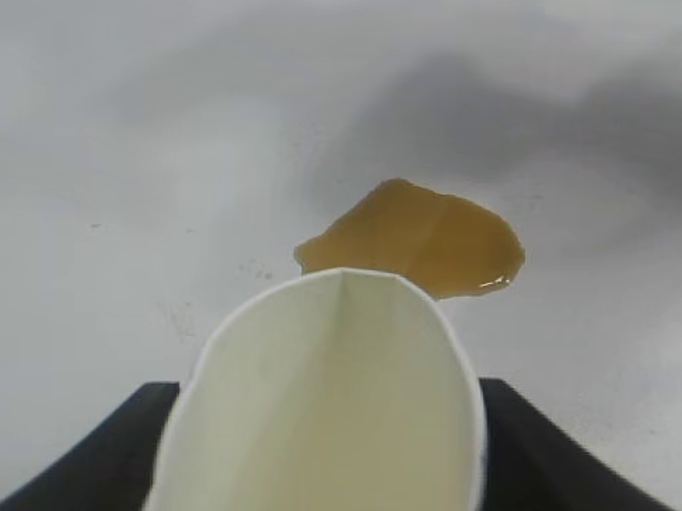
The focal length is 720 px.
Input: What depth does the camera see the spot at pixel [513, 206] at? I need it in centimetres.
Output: The estimated depth of the spot at pixel [513, 206] from the camera is 29.3 cm.
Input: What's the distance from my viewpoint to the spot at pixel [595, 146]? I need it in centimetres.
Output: The spot at pixel [595, 146] lies at roughly 31.2 cm from the camera.
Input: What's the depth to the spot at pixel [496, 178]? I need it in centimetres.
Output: The distance from the camera to the spot at pixel [496, 178] is 30.1 cm.
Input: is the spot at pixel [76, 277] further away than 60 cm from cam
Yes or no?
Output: No.
